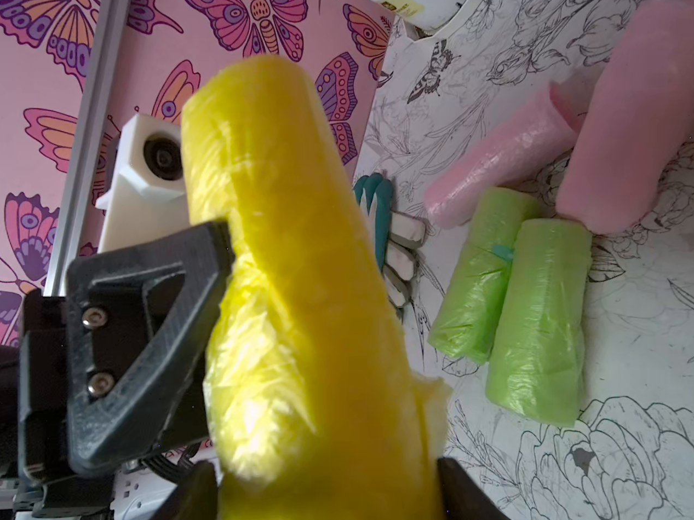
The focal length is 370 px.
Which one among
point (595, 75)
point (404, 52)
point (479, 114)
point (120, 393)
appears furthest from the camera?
point (404, 52)

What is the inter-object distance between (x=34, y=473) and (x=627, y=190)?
33.3cm

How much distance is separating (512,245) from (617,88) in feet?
0.385

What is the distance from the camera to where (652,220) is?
269mm

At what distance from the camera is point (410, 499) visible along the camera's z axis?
0.077 meters

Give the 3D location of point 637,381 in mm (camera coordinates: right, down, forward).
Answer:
(190, 75, 255)

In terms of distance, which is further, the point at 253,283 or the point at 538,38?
the point at 538,38

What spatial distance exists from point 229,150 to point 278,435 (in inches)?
2.57

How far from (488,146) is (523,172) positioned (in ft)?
0.122

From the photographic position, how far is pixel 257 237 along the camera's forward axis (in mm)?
86

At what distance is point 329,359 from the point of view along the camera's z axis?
0.079m

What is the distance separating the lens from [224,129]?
96 millimetres

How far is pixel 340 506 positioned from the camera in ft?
0.237

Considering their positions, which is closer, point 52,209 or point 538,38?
point 538,38

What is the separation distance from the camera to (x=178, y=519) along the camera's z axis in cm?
7.2

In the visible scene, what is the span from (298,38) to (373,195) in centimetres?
30.7

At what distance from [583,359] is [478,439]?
11.9cm

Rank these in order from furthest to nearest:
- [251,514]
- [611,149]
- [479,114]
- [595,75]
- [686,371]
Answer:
[479,114]
[595,75]
[611,149]
[686,371]
[251,514]

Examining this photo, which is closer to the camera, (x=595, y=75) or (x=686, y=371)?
(x=686, y=371)

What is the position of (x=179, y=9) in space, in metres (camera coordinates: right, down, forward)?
(-0.248, -0.341, 0.535)

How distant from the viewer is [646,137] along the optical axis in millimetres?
249

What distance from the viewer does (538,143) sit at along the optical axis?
0.311 meters

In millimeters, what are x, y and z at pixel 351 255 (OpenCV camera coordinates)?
(1, -1, 91)
